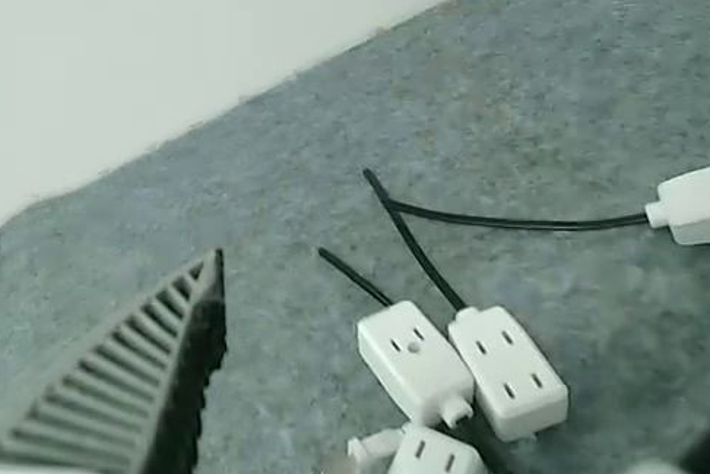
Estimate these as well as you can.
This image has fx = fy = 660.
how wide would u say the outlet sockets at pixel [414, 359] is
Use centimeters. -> Just about 3.4 centimeters.
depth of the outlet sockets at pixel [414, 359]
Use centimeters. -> Its depth is about 27.3 centimeters.
